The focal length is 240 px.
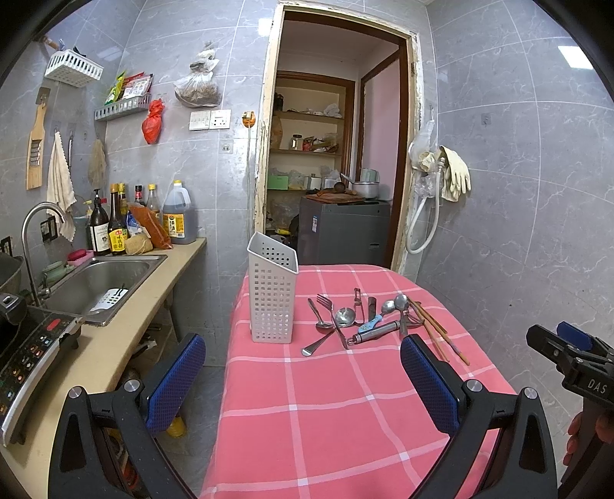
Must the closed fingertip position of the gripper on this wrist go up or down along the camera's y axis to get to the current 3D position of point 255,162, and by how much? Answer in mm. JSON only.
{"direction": "up", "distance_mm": 462}

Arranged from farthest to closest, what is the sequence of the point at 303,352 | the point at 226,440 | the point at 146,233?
1. the point at 146,233
2. the point at 303,352
3. the point at 226,440

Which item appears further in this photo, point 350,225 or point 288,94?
point 288,94

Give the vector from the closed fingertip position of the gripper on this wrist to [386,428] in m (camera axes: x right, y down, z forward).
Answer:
(0.103, 0.163, 0.098)

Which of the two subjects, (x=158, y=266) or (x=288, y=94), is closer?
(x=158, y=266)

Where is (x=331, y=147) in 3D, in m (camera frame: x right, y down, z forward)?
(0.279, -1.182, 2.112)

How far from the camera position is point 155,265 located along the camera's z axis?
63.5 centimetres

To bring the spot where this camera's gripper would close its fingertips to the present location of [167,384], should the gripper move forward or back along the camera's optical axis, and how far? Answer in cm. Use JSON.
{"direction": "back", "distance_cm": 6.1}

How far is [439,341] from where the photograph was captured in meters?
0.398

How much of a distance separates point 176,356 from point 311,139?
7.770 ft

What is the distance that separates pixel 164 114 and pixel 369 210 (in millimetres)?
1272

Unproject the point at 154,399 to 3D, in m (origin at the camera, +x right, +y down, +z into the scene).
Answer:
(-0.051, 0.045, 0.060)

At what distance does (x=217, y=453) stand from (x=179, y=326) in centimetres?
103.3

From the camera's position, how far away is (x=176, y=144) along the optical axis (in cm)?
77.5

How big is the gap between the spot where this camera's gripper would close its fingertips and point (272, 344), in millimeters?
289

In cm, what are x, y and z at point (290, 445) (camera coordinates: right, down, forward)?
(-1.5, 19.9, 21.1)

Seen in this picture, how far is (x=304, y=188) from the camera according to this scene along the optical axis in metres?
2.146

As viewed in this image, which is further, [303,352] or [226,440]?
[303,352]

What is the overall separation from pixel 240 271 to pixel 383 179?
1237mm

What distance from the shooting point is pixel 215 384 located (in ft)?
3.540

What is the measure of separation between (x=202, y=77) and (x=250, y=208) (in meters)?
0.605

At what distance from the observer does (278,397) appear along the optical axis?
282 millimetres

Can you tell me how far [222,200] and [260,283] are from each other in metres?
0.683

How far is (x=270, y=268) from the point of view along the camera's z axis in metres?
0.343

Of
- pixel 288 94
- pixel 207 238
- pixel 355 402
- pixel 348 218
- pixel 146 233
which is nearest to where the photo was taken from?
pixel 355 402

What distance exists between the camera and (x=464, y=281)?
840 mm

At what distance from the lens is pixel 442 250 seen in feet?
3.233
